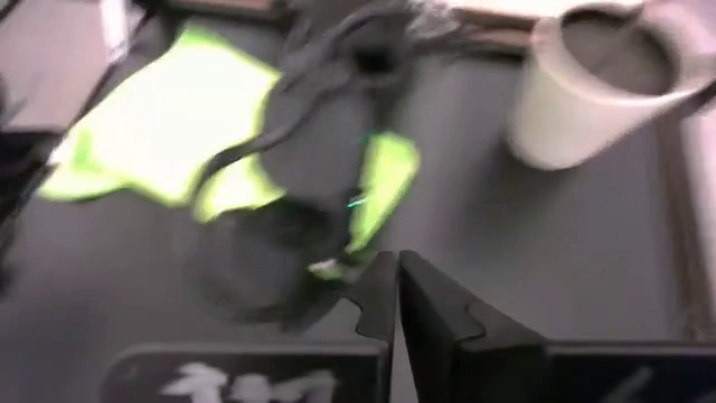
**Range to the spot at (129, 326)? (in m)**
0.36 m.

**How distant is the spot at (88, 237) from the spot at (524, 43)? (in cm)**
60 cm.

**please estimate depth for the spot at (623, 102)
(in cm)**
29 cm.

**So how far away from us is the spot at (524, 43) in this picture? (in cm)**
50 cm.

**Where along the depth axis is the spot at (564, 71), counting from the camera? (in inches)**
12 in.

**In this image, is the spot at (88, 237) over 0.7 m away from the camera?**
No.

